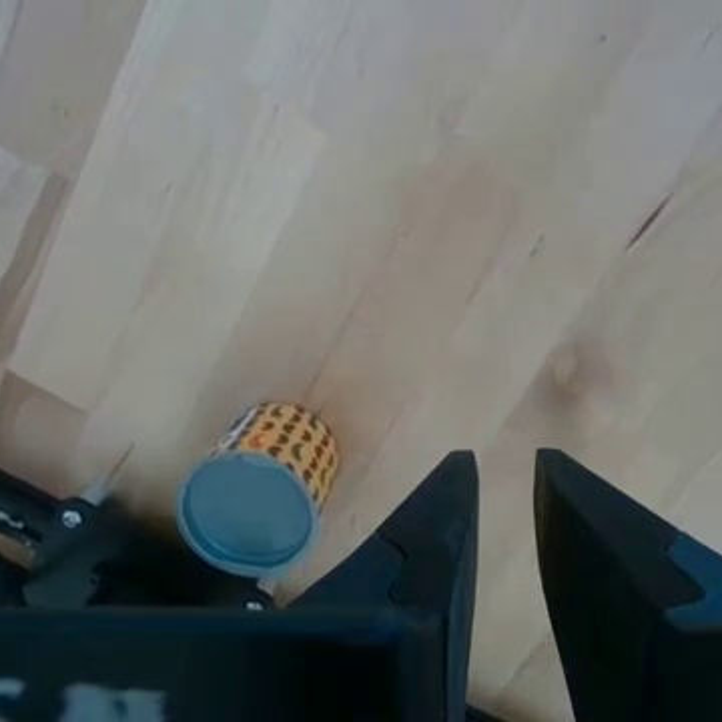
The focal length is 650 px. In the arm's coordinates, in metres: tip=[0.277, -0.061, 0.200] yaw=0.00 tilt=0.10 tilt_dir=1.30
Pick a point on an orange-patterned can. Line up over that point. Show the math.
Orange-patterned can: pixel (261, 494)
Spot straight below the gripper: (450, 296)
Gap right in the image ≈ -0.087 m
Gap up in the image ≈ -0.083 m
Image right, in the arm's axes = (cos(yaw), sin(yaw)) = (cos(0.00), sin(0.00)) = (1.000, 0.000)
Image up, in the arm's axes = (-sin(yaw), cos(yaw)) = (0.000, 1.000)
Move = gap right * image right + gap up * image up = -0.087 * (1.000, 0.000) + (-0.083) * (0.000, 1.000) = (-0.087, -0.083) m
Target = tip + move = (0.277, -0.061) + (-0.087, -0.083) = (0.190, -0.144) m
Length of the move = sqrt((-0.087)^2 + (-0.083)^2) = 0.120 m
Lined up before the move (within 0.02 m)? 0.120 >= 0.02, so no
